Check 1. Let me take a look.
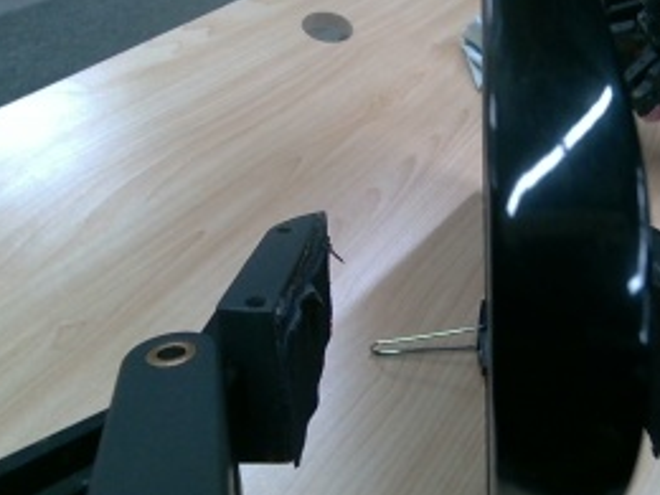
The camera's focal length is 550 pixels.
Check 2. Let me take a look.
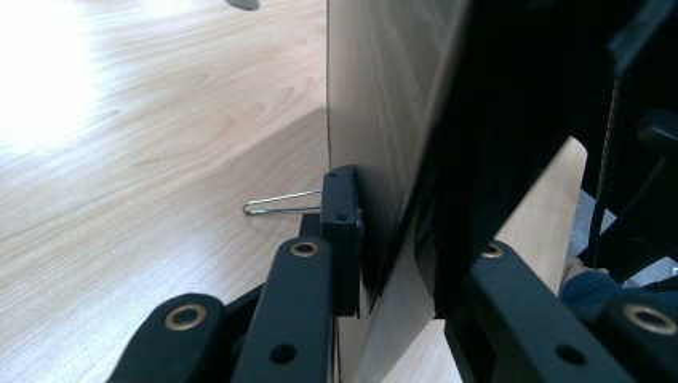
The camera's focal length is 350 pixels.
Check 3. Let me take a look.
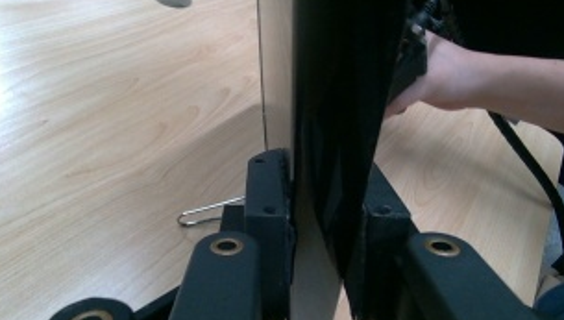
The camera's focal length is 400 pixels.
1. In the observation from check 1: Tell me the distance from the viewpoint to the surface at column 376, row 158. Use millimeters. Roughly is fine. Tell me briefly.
I'd estimate 445 millimeters.
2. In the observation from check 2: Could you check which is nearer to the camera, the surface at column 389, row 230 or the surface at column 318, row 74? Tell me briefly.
I'd say the surface at column 389, row 230.
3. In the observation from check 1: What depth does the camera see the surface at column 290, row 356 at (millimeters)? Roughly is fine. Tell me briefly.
I'd estimate 81 millimeters.
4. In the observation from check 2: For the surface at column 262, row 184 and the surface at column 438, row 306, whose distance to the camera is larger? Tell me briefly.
That would be the surface at column 262, row 184.
